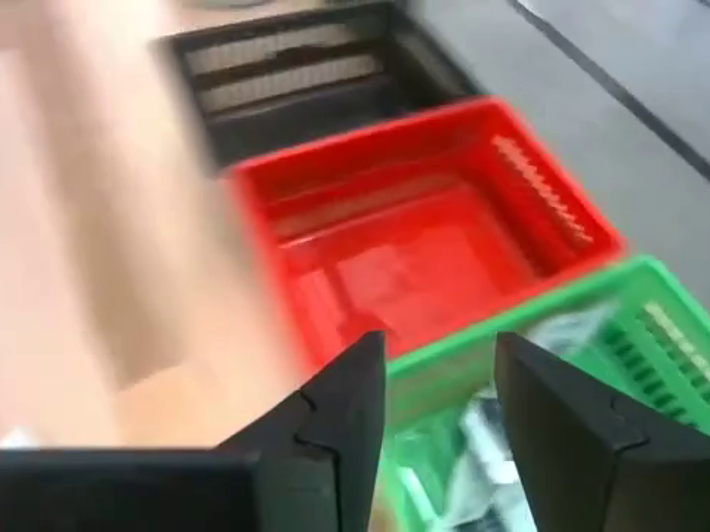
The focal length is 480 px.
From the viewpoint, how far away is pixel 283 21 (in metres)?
0.293

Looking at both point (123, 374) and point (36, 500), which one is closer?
point (36, 500)

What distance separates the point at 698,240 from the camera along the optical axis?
4.489ft

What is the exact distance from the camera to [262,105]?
1.056ft

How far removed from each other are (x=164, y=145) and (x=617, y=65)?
6.617ft

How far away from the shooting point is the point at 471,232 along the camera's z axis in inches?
10.85

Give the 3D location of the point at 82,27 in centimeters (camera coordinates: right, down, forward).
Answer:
(-19.6, -17.2, 36.3)

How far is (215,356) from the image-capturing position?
0.773 ft

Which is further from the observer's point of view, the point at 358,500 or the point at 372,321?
the point at 372,321

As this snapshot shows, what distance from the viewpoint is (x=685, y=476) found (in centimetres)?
4.4

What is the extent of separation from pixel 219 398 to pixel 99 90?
23.0 cm

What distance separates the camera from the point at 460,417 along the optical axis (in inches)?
8.67

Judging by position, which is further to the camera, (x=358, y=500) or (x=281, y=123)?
(x=281, y=123)

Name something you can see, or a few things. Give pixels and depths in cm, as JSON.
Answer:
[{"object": "red bin", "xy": [417, 235], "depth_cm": 27.4}]

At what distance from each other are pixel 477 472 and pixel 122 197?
0.238 meters

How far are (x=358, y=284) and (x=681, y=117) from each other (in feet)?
6.315

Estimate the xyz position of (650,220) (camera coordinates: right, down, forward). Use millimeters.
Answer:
(907, -139, 1400)

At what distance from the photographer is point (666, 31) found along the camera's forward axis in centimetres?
195.2
